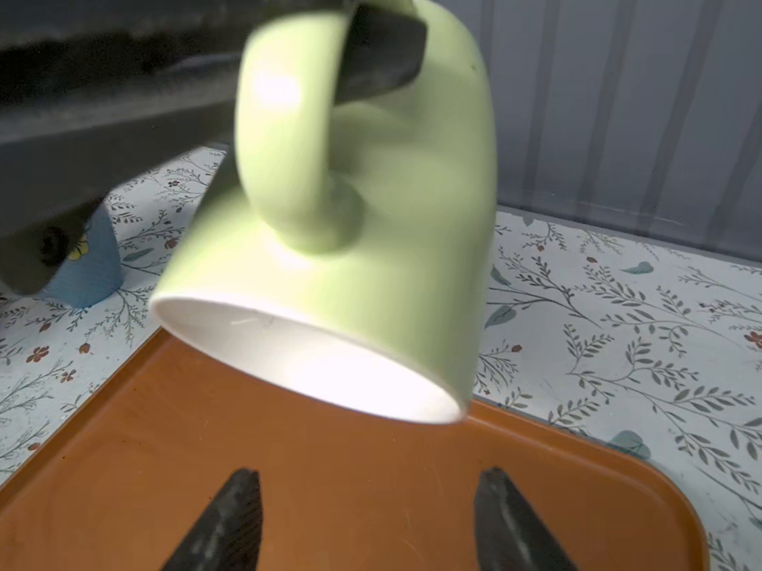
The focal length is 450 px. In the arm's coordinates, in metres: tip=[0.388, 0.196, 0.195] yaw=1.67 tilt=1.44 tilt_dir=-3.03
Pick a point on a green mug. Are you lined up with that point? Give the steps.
Green mug: at (332, 272)
Going straight down, the gripper lands at: (375, 494)
Error right in the picture ≈ -0.004 m
Error up in the picture ≈ 0.002 m
Picture right, in the arm's axes = (cos(yaw), sin(yaw)) = (cos(1.67), sin(1.67)) = (-0.099, 0.995)
Picture up, in the arm's axes = (-sin(yaw), cos(yaw)) = (-0.995, -0.099)
Move = error right × picture right + error up × picture up = -0.004 × (-0.099, 0.995) + 0.002 × (-0.995, -0.099) = (-0.002, -0.004) m
New position = tip + move = (0.388, 0.196) + (-0.002, -0.004) = (0.386, 0.192) m
Distance to move = √((-0.002)² + (-0.004)²) = 0.004 m
Lined up (within 0.02 m)? 0.004 < 0.02, so yes
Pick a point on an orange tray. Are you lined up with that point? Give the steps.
Orange tray: at (367, 565)
Going straight down, the gripper lands at: (375, 494)
Error right in the picture ≈ -0.015 m
Error up in the picture ≈ 0.057 m, after correcting for the viewing angle (in raw pixels, the point is below the landing spot)
Picture right, in the arm's axes = (cos(yaw), sin(yaw)) = (cos(1.67), sin(1.67)) = (-0.099, 0.995)
Picture up, in the arm's axes = (-sin(yaw), cos(yaw)) = (-0.995, -0.099)
Move = error right × picture right + error up × picture up = -0.015 × (-0.099, 0.995) + 0.057 × (-0.995, -0.099) = (-0.055, -0.021) m
New position = tip + move = (0.388, 0.196) + (-0.055, -0.021) = (0.333, 0.175) m
Distance to move = √((-0.055)² + (-0.021)²) = 0.059 m
Lined up (within 0.02 m)? 0.059 ≥ 0.02, so no
